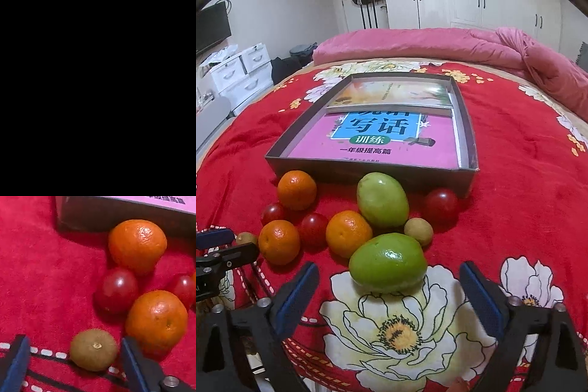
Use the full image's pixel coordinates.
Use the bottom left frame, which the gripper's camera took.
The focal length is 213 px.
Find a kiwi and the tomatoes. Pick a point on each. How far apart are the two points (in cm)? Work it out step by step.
Kiwi: at (94, 350), depth ≈ 11.1 cm
Tomatoes: at (118, 290), depth ≈ 13.0 cm
Difference in the image plane ≈ 3.5 cm
Depth difference = 13.0 − 11.1 = 1.9 cm
Distance = √(difference in the image plane² + depth difference²) = √(3.5² + 1.9²) = 4.0 cm
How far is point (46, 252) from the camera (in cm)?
14.5
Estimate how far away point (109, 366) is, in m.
0.124
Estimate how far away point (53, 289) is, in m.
0.136
